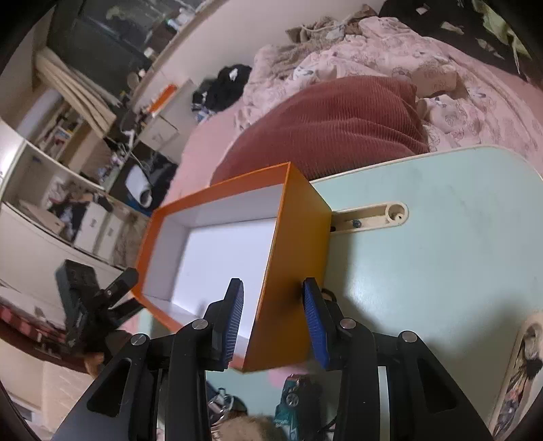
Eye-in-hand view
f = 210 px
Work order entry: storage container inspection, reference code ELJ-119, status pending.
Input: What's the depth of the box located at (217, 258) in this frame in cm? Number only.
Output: 24.2
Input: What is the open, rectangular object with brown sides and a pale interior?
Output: It is an open box.
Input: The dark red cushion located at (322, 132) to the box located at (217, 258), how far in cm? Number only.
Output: 18.7
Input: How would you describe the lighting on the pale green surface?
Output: The surface is lit softly, with gentle shadows falling across parts of it.
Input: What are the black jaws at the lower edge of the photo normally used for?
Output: Gripping and holding objects.
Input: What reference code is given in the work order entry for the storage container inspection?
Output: The reference code given is ELJ-119.
